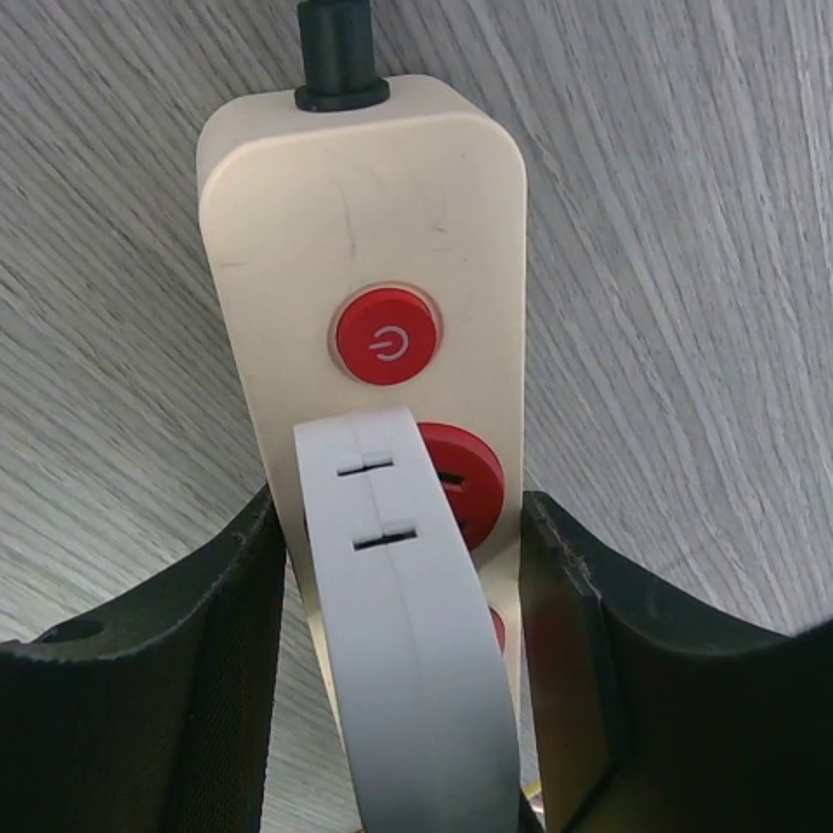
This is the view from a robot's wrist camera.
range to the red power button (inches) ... 4
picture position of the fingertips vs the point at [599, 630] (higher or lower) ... higher
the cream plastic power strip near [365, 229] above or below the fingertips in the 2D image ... above
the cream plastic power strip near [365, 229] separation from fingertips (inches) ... 3
